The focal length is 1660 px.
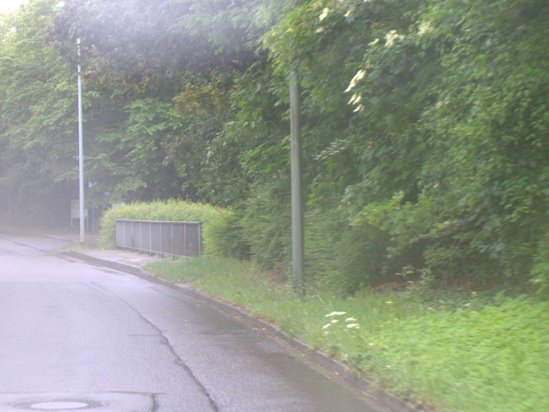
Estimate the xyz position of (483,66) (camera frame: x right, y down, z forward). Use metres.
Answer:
(2.14, -1.42, 17.13)

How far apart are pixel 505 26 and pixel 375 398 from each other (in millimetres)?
4520

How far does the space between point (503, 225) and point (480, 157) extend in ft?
2.51

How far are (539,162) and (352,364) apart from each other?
369cm

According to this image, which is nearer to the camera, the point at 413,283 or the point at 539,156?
the point at 539,156

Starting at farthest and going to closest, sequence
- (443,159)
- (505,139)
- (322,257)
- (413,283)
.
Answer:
1. (322,257)
2. (413,283)
3. (443,159)
4. (505,139)

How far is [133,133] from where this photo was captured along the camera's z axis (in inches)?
2457

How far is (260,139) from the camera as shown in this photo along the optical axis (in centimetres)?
3459

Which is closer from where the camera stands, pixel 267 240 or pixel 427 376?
pixel 427 376

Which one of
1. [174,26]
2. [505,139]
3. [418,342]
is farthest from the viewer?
[174,26]

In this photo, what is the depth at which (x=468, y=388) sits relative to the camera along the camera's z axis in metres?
11.7

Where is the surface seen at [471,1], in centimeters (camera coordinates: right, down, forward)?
(187, -193, 1590)

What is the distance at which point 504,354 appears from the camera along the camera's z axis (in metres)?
13.7

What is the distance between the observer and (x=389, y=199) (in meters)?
21.7

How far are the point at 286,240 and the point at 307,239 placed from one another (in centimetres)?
77

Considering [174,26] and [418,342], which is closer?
[418,342]

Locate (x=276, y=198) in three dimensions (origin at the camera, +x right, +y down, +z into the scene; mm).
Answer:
(39, -130, 29780)

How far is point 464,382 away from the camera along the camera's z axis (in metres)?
12.2

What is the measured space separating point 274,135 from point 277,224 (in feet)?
15.9

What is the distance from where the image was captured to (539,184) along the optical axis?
16897 millimetres

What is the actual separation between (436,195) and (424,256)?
2.01 meters

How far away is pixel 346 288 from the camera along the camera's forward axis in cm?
2284

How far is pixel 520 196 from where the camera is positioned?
17091mm
